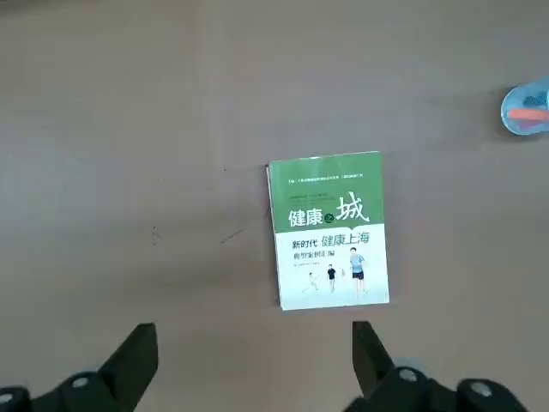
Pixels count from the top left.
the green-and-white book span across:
18 centimetres
